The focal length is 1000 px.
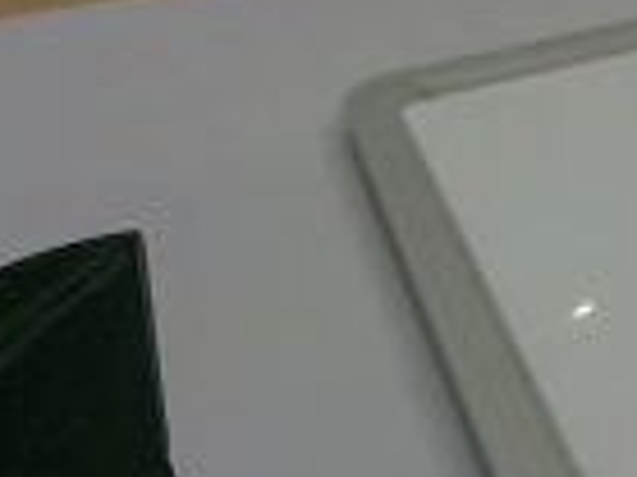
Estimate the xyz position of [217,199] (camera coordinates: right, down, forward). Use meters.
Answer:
(-0.028, -0.012, 0.311)

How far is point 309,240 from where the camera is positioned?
28.9cm

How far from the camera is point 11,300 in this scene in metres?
0.083

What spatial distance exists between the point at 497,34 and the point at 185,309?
15.6 cm

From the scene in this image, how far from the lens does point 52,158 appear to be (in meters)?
0.343

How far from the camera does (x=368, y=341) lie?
0.255m

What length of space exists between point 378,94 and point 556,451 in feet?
0.489

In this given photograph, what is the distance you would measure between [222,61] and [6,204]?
0.090 meters

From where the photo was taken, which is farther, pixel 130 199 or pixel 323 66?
pixel 323 66

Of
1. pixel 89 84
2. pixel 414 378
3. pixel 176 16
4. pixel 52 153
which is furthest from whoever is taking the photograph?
pixel 176 16

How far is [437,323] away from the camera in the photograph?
23.9 centimetres

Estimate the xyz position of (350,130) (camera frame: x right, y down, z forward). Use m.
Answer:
(0.011, -0.032, 0.306)

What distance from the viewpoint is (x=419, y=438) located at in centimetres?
22.9

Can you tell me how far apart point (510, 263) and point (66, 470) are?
0.185 metres

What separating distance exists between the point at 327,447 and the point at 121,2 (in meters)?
0.248

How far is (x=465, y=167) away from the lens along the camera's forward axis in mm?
286

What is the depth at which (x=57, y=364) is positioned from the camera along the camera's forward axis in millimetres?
80

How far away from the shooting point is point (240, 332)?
0.267 metres

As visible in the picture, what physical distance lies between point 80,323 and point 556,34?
29.7cm

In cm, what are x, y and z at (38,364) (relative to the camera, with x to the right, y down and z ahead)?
(-1.9, 0.9, 7.8)

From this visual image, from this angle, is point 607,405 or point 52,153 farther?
point 52,153

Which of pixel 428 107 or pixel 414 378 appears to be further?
pixel 428 107

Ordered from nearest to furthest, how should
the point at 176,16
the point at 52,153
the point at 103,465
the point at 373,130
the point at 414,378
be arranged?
the point at 103,465
the point at 414,378
the point at 373,130
the point at 52,153
the point at 176,16
